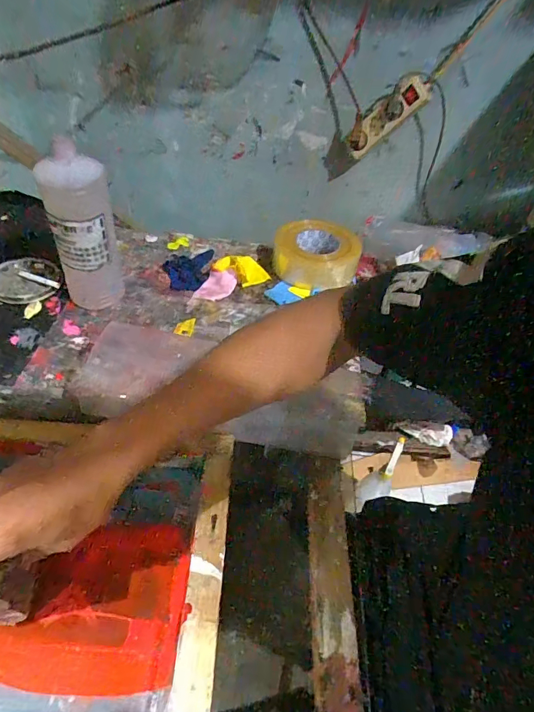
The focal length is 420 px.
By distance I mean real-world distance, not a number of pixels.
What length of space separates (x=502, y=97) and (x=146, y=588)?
1.110 metres

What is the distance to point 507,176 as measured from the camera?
102.4 cm

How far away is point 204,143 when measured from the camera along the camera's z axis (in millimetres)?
1035

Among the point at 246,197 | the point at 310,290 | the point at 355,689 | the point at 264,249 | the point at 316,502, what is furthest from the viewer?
the point at 246,197

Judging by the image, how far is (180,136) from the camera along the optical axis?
3.344ft

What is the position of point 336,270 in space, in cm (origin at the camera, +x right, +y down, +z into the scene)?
(11.8, -14.4, 70.7)

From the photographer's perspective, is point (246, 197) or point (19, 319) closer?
point (19, 319)

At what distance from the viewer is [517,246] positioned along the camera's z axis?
288 millimetres

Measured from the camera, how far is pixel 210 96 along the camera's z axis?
0.874m

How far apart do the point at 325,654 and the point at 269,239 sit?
1.267 meters

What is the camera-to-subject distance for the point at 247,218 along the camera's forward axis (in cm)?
137.5

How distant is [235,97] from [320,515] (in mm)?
843

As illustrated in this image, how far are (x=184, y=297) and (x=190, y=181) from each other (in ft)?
2.237

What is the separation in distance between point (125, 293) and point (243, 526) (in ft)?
1.348

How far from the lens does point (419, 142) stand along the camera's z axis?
109.0 centimetres

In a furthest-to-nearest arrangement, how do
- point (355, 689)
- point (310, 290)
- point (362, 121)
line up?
point (362, 121)
point (310, 290)
point (355, 689)

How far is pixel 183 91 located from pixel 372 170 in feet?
1.696

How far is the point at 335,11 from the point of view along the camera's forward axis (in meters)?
0.692

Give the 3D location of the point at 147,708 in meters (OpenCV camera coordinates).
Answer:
(-0.094, 0.277, 0.329)

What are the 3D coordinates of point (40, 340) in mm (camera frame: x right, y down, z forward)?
(-324, -22, 597)

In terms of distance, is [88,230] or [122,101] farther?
[122,101]

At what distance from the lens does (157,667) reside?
1.141 feet

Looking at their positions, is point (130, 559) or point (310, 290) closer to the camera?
point (130, 559)
